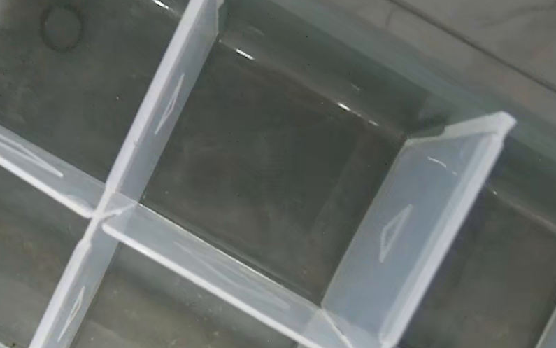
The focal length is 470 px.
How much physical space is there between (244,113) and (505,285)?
103mm

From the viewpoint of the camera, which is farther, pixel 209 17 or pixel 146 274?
pixel 146 274

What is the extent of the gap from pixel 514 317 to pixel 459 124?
0.076 m

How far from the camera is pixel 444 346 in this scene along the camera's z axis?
0.172 meters

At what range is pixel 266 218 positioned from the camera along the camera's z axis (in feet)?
0.537

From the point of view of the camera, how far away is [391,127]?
0.551ft

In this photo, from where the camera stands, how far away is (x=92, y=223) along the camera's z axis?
10.3 centimetres

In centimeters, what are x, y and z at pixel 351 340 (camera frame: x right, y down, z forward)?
(1.9, 4.2, 13.0)

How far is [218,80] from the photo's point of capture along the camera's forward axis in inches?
6.33

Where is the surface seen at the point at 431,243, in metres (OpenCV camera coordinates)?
(0.034, 0.016, 0.119)

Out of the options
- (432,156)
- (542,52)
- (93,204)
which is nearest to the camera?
(93,204)

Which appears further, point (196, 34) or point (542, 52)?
point (542, 52)

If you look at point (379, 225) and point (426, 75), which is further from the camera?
point (379, 225)

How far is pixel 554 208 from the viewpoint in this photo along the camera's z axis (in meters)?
0.172

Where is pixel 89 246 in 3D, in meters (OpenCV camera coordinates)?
(-0.044, 0.016, 0.106)

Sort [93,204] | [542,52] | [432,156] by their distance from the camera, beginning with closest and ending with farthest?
[93,204]
[432,156]
[542,52]

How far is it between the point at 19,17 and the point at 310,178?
0.111 m

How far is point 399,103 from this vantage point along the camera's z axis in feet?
0.496

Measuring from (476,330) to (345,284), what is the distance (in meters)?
0.053

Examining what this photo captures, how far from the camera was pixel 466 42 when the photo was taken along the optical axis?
17.6 cm

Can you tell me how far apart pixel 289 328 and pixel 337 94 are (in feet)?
0.267

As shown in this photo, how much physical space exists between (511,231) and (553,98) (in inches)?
1.71

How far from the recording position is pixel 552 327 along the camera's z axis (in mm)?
174
